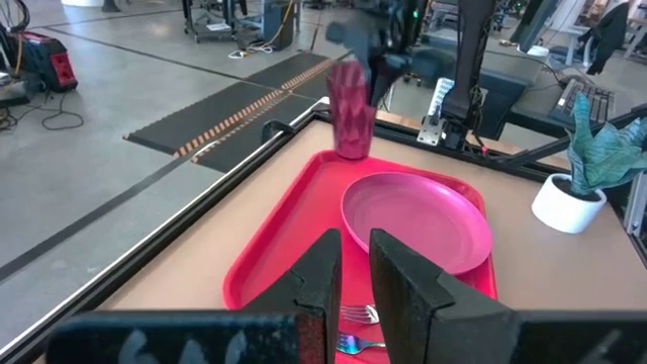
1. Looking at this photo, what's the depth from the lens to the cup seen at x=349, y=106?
around 49.6 cm
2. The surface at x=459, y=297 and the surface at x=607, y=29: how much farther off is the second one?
around 296.2 cm
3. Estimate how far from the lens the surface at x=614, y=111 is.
around 94.8 cm
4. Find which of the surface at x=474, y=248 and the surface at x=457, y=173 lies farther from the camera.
the surface at x=457, y=173
